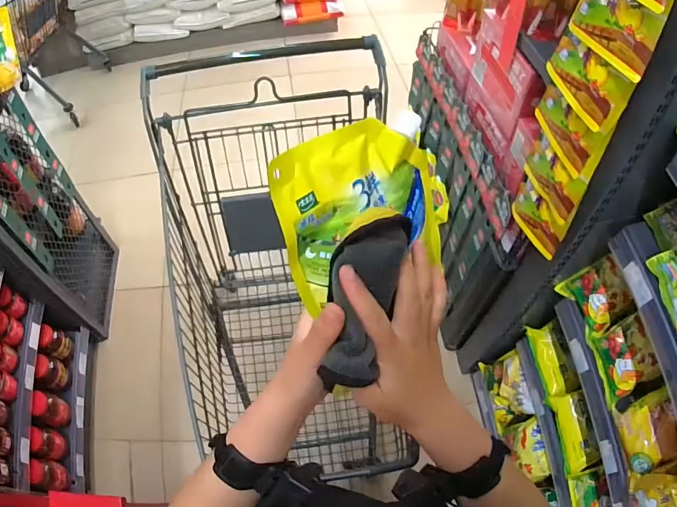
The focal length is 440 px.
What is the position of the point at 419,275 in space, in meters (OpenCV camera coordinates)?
(0.061, 0.017, 0.329)

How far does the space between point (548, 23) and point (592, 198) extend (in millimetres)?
384

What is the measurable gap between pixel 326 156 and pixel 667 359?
2.129 feet

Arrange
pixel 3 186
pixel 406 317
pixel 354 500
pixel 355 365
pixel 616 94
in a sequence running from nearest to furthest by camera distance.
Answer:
pixel 355 365 → pixel 406 317 → pixel 616 94 → pixel 354 500 → pixel 3 186

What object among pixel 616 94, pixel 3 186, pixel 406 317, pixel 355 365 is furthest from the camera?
pixel 3 186

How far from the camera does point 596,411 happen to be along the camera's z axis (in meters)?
0.751

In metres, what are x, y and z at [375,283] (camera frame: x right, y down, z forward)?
(0.026, 0.021, 0.305)

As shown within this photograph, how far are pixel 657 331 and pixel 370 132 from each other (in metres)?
0.608

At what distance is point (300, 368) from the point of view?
30.9cm

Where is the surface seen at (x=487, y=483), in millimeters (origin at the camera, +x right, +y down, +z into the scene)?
(132, 207, 335)

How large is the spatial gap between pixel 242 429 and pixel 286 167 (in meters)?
0.215

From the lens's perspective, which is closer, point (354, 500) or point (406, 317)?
point (406, 317)

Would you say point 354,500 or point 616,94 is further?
point 354,500

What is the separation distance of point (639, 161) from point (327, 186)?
53.3 cm

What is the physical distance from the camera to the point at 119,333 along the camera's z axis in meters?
1.508

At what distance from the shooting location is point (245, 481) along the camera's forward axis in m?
0.342

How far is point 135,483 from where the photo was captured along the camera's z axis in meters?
1.213

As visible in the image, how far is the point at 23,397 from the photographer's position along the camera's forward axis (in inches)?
38.08

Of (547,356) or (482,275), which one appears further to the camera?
(482,275)

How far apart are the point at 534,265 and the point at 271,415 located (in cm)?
73.1

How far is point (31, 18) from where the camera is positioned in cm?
161.8

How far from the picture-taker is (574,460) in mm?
878

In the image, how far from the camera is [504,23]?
2.725 feet
